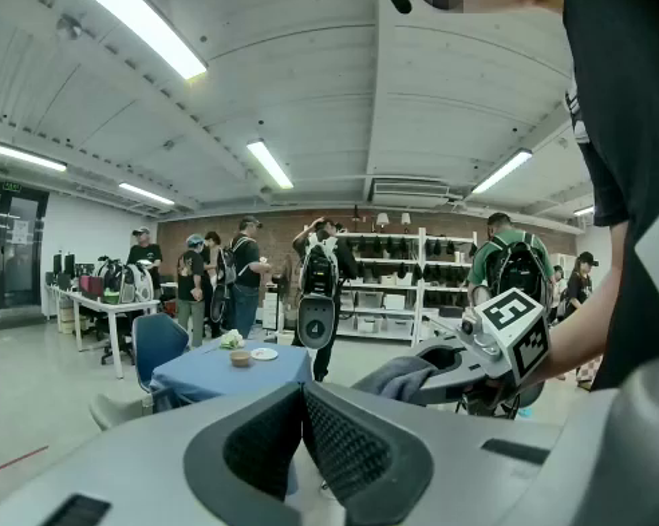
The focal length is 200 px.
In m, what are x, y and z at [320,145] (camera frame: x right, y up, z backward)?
(-0.091, 1.710, -2.767)

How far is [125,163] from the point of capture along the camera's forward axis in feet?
7.729

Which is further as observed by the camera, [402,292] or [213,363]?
[402,292]

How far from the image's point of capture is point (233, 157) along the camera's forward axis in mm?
2864

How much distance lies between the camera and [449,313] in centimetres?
200.7

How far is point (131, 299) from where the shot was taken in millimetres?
1492

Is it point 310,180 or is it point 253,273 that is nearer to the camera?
point 253,273

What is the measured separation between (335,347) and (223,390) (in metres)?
2.683

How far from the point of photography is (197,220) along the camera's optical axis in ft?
15.196

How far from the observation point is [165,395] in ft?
1.904

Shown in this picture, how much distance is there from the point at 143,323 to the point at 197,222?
180.34 inches

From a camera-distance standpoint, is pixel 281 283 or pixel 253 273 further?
pixel 281 283

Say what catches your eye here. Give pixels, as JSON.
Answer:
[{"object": "chair", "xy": [121, 411]}]

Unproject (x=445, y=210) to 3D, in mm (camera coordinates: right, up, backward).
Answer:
(2520, 1156, -4189)

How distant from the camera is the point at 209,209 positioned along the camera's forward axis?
4603 mm

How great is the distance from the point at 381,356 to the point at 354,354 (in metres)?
0.408

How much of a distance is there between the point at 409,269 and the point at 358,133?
93.36 inches

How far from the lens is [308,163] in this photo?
3.263 m
